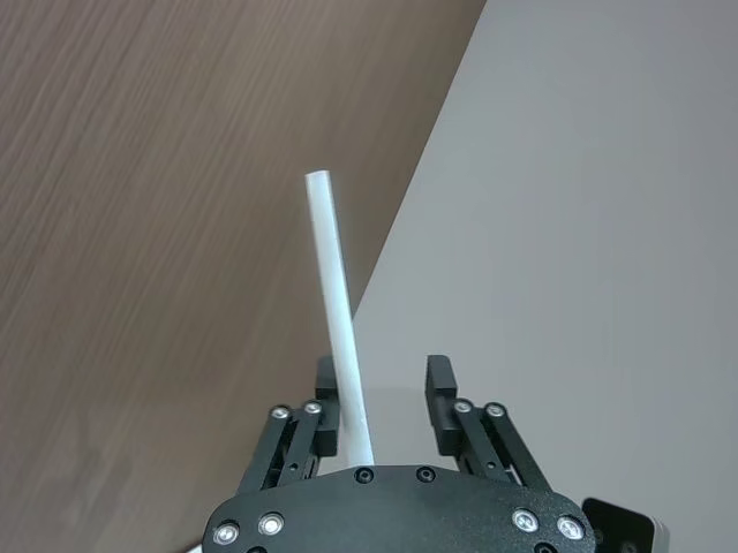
[request] Which is farther from the spot the photo was taken from, pixel column 474, row 536 or pixel column 334, row 86?
[reply] Pixel column 334, row 86.
[request] Which is farther from the spot the photo was taken from, pixel column 617, row 36 or pixel column 45, row 476?
[reply] Pixel column 617, row 36.
[request] Which is farther from the spot the photo was taken from, pixel column 290, row 322 or pixel column 221, row 264?
[reply] Pixel column 290, row 322.
[request] distance pixel column 474, row 536 and pixel column 221, row 264
[metres]
[reply] 0.310 meters.
